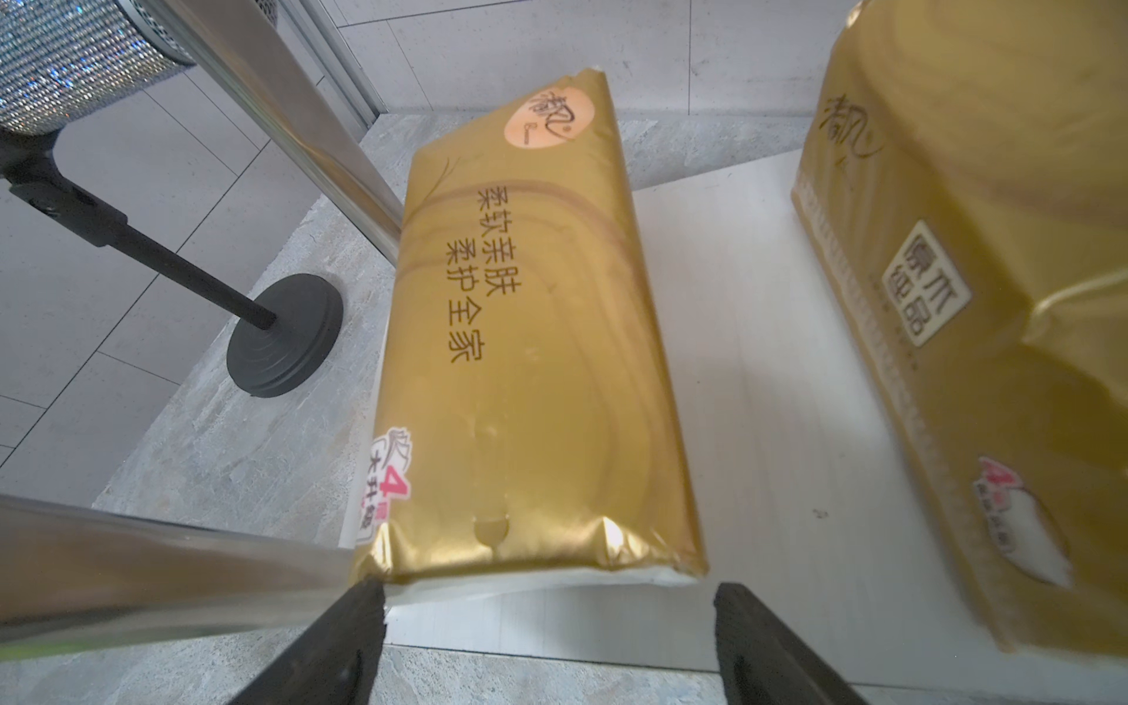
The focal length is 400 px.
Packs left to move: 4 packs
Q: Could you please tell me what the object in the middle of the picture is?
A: It is a shiny gold plastic-wrapped pack with Chinese writing on it, which looks like a pack of tissues.
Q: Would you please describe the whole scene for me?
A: Two shiny packages with Chinese writing rest on a pale board, which lies on a grey, stone-patterned surface. On the left there are metal bars and a sparkly object on a dark stand, with light tiles behind. Two dark gripper tips are visible at the bottom edge.
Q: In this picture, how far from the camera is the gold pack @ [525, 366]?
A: 0.099 metres
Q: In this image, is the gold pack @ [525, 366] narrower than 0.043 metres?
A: No
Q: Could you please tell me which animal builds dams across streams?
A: The beaver.
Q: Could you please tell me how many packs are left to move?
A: There are 4 packs left to move.
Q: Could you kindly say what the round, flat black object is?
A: It is the base of a stand, with a thin black pole rising from it.
